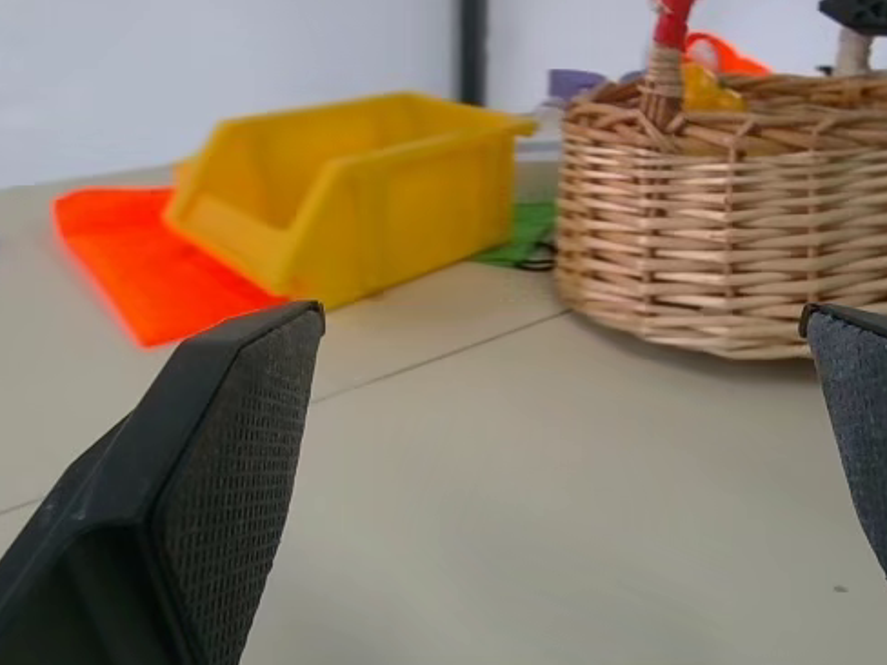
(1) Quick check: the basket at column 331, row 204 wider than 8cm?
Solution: Yes
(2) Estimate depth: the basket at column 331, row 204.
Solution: 0.339m
